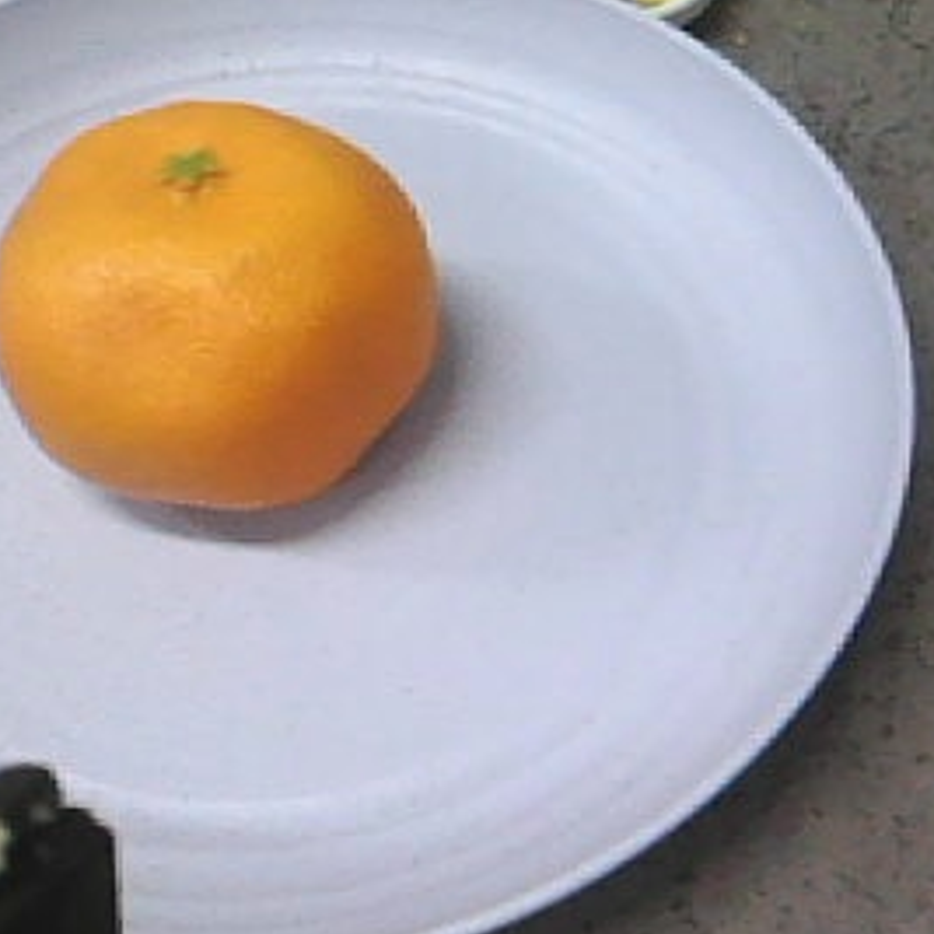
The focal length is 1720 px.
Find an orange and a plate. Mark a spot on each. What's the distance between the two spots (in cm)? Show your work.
Orange: at (211, 271), depth ≈ 27.1 cm
Plate: at (376, 715), depth ≈ 29.0 cm
Difference in the image plane ≈ 7.7 cm
Depth difference = 29.0 - 27.1 = 1.9 cm
Total distance = √(difference in the image plane² + depth difference²) = √(7.7² + 1.9²) = 7.9 cm
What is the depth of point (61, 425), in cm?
27.9
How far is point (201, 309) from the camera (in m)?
0.27
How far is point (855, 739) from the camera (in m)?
0.29
